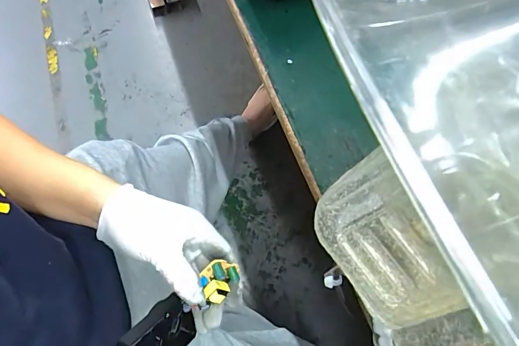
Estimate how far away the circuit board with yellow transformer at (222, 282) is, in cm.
31.6
